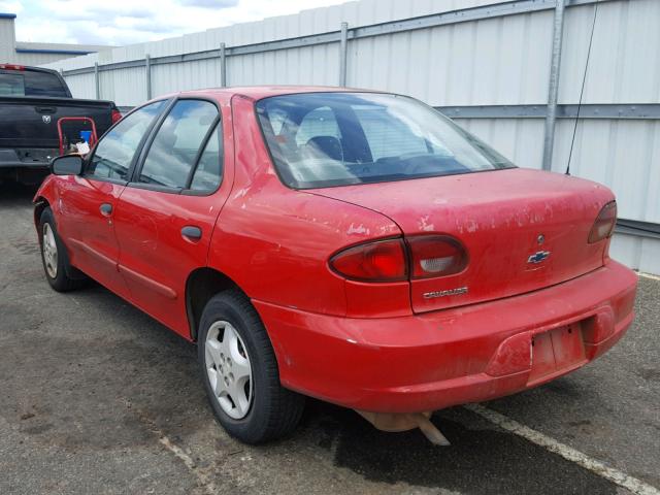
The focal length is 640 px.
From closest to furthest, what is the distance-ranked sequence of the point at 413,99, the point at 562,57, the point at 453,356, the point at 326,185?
the point at 453,356
the point at 326,185
the point at 413,99
the point at 562,57

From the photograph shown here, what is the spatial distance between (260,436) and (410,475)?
635 millimetres

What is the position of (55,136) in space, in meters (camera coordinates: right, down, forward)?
(-3.85, -1.55, 8.98)

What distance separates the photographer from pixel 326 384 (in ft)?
7.50

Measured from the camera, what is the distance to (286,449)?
274 cm

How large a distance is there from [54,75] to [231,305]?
985cm

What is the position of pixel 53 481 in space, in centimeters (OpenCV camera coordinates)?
(-108, 92, 251)

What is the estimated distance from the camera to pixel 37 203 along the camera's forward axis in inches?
199

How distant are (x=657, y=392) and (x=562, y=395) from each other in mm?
519

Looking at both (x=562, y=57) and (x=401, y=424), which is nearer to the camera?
(x=401, y=424)

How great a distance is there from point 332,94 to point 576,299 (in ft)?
5.11

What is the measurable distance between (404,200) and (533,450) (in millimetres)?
1259

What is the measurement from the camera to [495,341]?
2227mm

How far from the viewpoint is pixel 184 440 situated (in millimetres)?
2811

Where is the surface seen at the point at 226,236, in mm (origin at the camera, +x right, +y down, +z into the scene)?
(-429, -45, 2654)

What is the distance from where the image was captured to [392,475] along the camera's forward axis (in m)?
2.53

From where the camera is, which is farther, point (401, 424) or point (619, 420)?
point (619, 420)

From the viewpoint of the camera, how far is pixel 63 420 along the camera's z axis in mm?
2992

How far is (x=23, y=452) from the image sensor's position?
2717mm

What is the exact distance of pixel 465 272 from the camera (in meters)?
2.27

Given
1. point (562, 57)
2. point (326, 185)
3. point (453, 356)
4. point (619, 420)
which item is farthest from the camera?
point (562, 57)

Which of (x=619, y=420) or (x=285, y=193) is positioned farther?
(x=619, y=420)

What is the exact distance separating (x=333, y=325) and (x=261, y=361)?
45 centimetres
